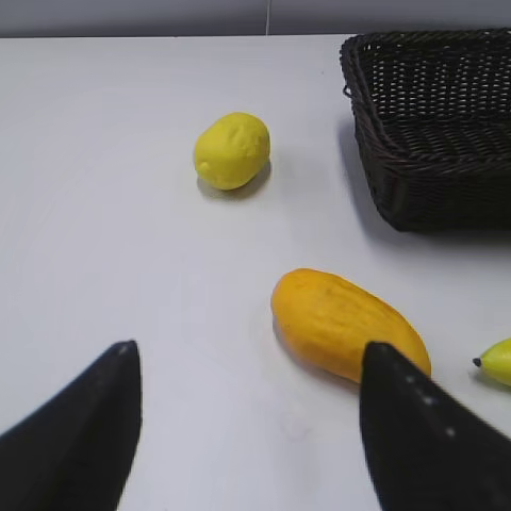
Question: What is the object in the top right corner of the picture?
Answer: A dark woven basket

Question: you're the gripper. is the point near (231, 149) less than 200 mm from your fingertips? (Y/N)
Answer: N

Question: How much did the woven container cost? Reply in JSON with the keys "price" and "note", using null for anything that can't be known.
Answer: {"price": null, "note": "The price can't be told from the photo."}

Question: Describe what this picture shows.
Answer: A gripper's two dark, blurry fingers are over a white surface holding a yellow fruit, an orange-yellow oblong fruit, part of another yellow item at the right edge and a dark woven basket.

